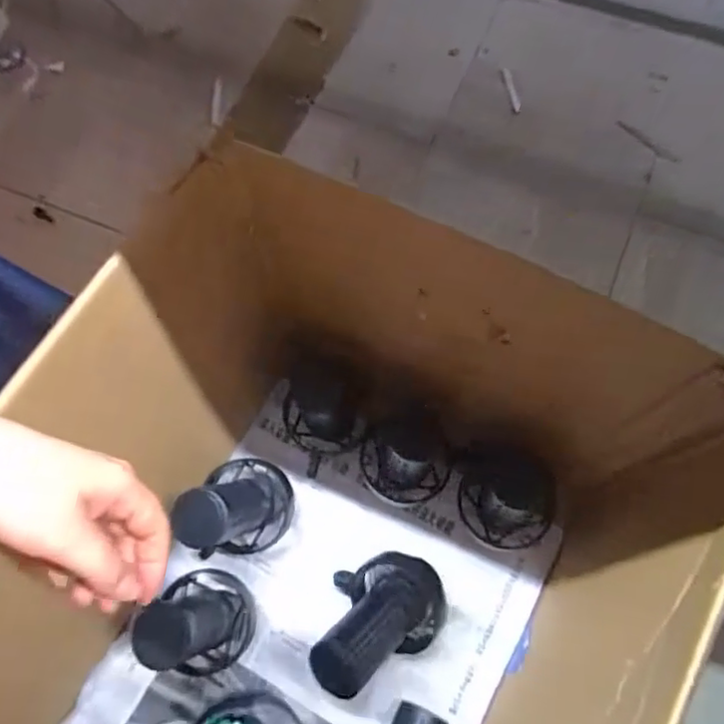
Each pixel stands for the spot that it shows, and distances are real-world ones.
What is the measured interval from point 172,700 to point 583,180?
0.847m

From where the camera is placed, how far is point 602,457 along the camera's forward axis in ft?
1.894

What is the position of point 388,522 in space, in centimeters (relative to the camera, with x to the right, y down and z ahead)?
(3.0, 18.3, 71.0)

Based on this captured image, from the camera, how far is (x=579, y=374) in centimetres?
59.9

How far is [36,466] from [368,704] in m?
0.500

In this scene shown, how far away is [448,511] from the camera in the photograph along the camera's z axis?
0.706m

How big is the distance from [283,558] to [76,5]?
3.108 feet

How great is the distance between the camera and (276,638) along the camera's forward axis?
2.194 ft

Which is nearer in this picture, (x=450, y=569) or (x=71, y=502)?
(x=71, y=502)

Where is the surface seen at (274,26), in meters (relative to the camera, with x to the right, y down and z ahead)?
(-0.143, -0.549, 1.016)

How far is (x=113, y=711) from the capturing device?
643mm

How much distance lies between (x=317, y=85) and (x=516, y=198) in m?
0.347

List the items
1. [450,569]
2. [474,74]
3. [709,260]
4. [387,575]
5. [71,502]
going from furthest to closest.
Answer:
1. [474,74]
2. [709,260]
3. [450,569]
4. [387,575]
5. [71,502]

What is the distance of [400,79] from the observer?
1.004 meters

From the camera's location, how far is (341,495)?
0.721m

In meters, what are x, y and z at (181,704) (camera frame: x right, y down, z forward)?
(-0.189, 0.359, 0.652)

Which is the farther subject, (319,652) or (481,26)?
(481,26)

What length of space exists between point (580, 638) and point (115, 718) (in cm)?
49.2

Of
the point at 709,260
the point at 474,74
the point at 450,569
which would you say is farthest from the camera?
the point at 474,74

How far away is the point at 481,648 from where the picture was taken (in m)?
0.654

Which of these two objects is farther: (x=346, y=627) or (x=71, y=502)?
(x=346, y=627)

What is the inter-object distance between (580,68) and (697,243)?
29.3 cm

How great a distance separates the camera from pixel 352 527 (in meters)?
0.713
